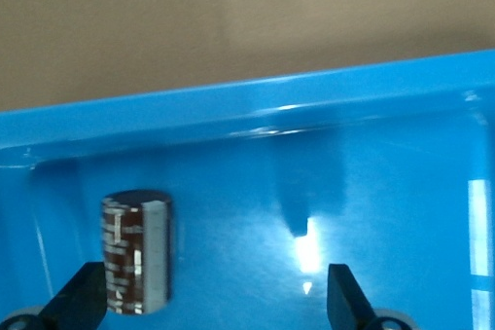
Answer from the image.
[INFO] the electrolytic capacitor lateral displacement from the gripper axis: 1.2 inches left
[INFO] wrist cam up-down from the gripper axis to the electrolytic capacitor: 1.2 inches up
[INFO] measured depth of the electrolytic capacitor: 6.0 inches
